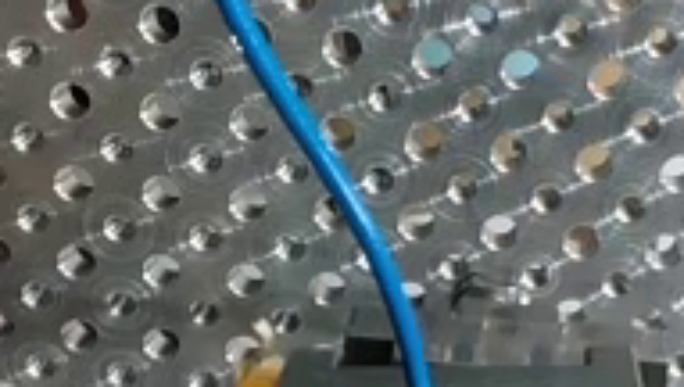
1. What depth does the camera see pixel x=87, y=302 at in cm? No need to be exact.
28
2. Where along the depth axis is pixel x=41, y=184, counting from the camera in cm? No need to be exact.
27
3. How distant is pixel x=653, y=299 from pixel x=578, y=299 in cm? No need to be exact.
2
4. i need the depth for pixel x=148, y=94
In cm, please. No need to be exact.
26
